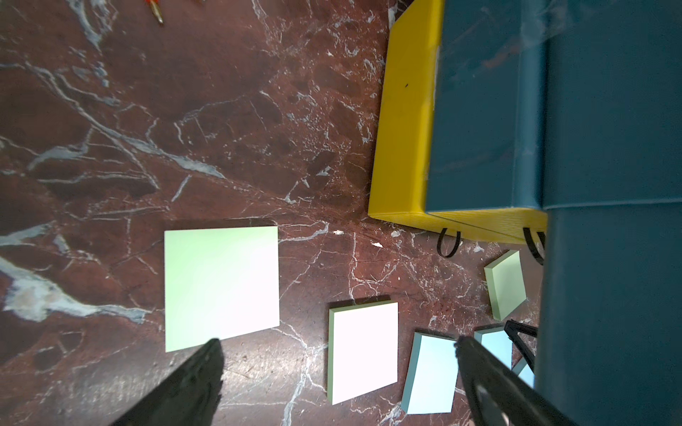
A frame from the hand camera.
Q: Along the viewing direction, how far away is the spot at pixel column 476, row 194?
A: Its depth is about 14.2 centimeters.
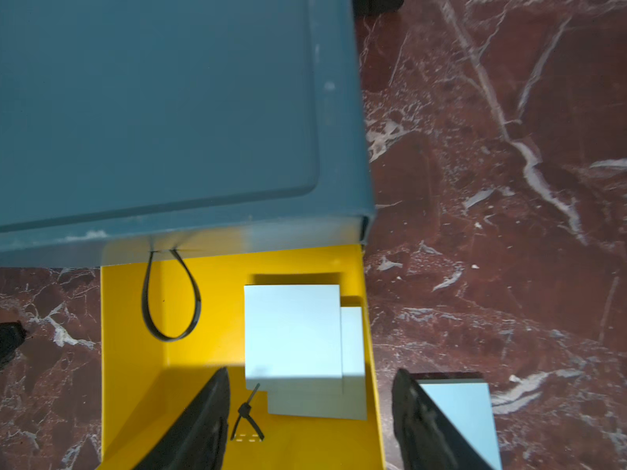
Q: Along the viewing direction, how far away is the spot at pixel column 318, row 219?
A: Its depth is about 8.0 centimeters.
